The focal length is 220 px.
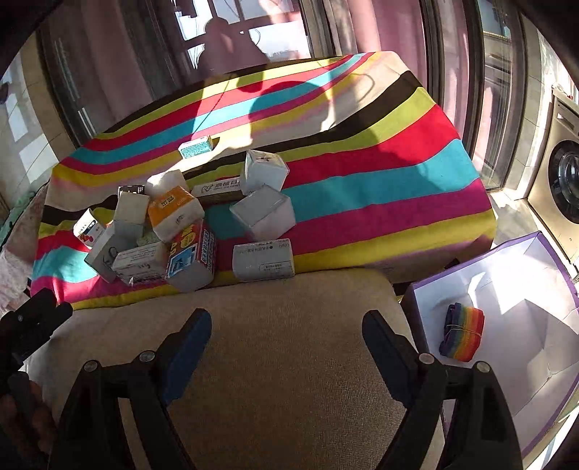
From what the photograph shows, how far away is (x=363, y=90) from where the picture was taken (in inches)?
11.74

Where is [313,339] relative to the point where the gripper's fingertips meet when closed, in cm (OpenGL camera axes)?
(1.6, -1.8, 0.1)

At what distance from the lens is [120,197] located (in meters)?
0.198

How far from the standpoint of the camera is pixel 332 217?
0.675 feet

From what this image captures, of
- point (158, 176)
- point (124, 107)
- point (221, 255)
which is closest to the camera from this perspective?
point (221, 255)

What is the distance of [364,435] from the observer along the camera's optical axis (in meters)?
0.075

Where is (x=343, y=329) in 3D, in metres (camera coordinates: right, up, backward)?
(0.037, -0.050, -0.132)

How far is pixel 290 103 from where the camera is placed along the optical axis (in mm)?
412

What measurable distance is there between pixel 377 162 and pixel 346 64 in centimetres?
33.8

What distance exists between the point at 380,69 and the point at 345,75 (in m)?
0.090

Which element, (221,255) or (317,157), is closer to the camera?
(221,255)

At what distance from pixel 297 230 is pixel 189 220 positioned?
0.336 ft

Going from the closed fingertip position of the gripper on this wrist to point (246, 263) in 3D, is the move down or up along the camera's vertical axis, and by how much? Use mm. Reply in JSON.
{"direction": "up", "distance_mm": 27}

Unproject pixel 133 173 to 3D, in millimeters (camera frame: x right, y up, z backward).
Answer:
(-353, 181, -410)

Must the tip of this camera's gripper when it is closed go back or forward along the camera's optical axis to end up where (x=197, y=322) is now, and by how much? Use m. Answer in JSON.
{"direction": "back", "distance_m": 0.034}

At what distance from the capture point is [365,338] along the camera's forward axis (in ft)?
0.332

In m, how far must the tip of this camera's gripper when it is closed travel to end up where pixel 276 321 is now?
0.016

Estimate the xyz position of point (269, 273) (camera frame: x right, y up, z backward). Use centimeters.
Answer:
(-1.1, -1.6, -16.1)

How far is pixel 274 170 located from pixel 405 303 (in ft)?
0.588

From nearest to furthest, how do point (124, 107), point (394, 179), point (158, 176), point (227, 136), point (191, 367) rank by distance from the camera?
point (191, 367), point (394, 179), point (158, 176), point (227, 136), point (124, 107)

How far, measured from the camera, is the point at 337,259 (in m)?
0.180

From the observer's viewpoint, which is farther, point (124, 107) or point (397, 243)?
point (124, 107)

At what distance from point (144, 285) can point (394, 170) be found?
0.313 m

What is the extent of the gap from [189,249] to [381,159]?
25.4 cm

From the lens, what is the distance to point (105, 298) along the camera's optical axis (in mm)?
199

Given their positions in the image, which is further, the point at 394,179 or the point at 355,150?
the point at 355,150

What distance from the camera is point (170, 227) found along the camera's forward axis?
0.188 m
